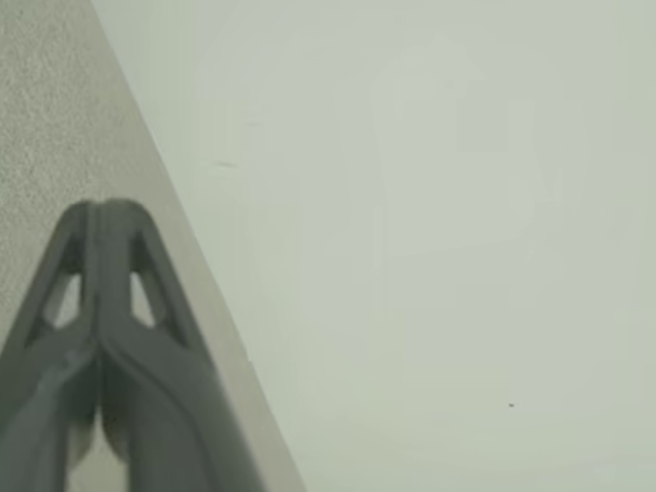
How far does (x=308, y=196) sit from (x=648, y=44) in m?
0.279

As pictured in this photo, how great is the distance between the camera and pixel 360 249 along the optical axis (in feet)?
2.464

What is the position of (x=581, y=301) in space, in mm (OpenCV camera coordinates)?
(202, 43, 762)

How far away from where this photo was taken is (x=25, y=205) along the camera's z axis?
250 mm

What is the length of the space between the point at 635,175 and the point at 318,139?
236 mm

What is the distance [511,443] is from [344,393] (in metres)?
0.159

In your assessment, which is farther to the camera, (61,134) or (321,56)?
(321,56)

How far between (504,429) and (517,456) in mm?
43

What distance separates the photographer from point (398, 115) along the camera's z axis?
0.689 metres

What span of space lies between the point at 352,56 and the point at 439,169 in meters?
0.119

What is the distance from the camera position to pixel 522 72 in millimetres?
653

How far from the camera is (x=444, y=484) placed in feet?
3.005

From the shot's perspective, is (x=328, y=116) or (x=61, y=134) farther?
(x=328, y=116)

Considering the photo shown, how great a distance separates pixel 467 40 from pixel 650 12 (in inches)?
4.82

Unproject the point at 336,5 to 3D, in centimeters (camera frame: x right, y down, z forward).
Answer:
(0.7, -18.4, 62.4)

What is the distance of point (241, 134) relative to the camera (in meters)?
0.695

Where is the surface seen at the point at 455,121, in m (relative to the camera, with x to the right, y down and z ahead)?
(0.096, -0.099, 0.677)

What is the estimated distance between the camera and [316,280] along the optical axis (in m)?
0.770

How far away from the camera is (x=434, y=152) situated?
0.697 m

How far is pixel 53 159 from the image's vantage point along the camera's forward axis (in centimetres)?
27.6
